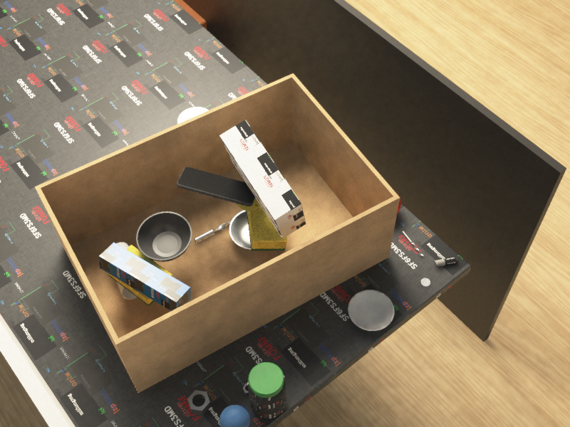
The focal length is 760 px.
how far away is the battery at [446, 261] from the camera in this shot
163 centimetres.
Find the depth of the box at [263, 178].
143 centimetres.
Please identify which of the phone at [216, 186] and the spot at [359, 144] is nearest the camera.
The phone at [216, 186].
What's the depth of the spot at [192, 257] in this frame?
166 centimetres.
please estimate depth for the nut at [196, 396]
147 centimetres.
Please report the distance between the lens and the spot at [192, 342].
145 centimetres.
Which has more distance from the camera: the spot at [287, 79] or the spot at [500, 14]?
The spot at [500, 14].
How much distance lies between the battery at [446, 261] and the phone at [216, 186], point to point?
52 centimetres.
